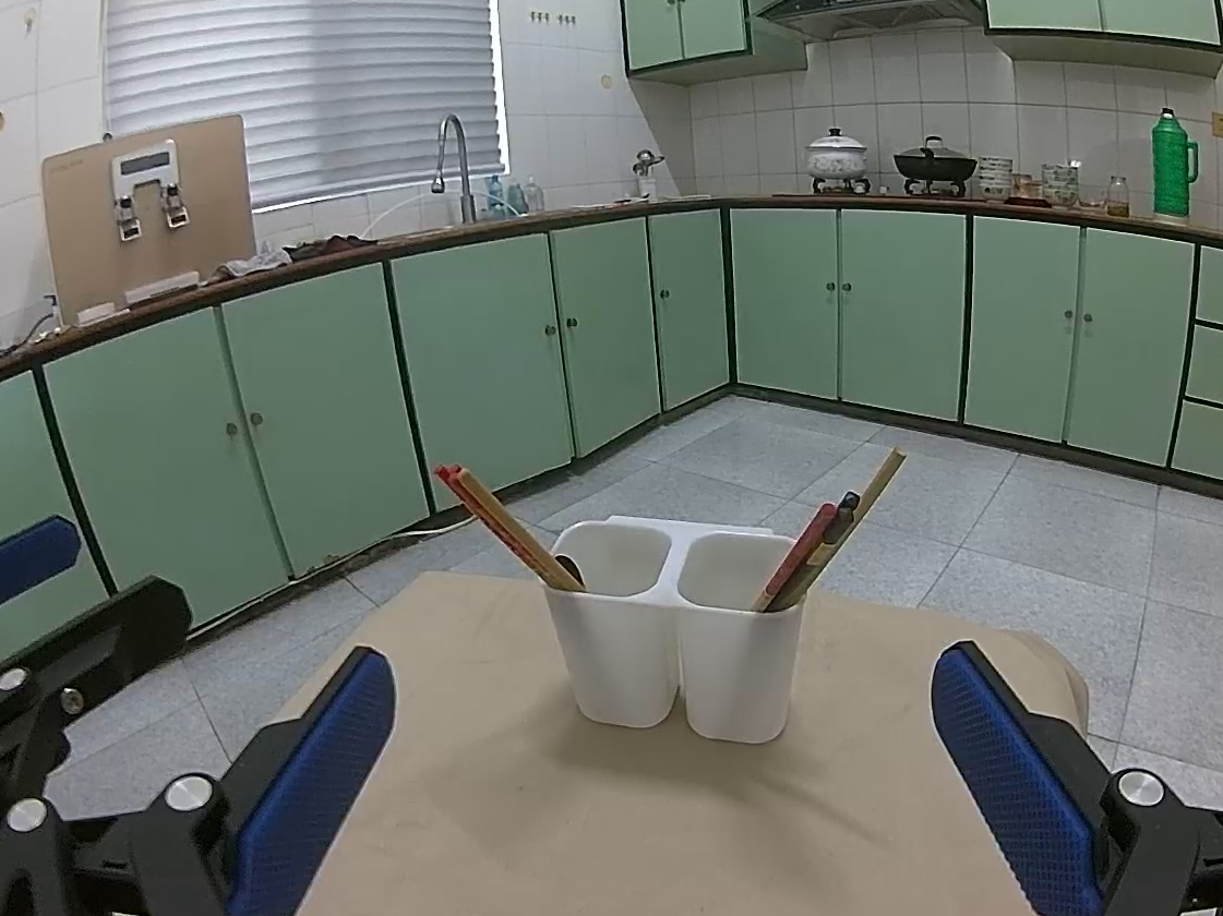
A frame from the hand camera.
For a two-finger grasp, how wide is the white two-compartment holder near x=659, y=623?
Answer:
I'd estimate 13.8 cm.
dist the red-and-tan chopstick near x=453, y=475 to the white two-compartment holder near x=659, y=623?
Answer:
Roughly 13.5 cm.
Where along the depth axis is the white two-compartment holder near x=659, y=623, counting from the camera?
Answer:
I'd estimate 35.5 cm.
